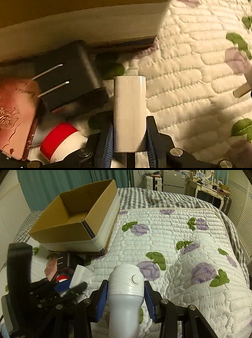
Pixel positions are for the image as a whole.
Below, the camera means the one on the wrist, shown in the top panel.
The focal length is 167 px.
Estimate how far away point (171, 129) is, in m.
0.130
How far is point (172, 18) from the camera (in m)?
0.181
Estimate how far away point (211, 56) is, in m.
0.159
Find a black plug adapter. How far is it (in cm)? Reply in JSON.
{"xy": [70, 79], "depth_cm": 9.8}
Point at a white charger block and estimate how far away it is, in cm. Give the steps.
Location: (130, 110)
Edges: (130, 76), (130, 152)
Span in the image = 152 - 76 = 76 px
Real span ≈ 5.1 cm
Distance from the camera = focal length * real span / span in the image = 167 * 5.1 / 76 = 11.2 cm
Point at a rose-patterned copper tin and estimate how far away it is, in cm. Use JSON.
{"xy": [8, 115], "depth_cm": 10.6}
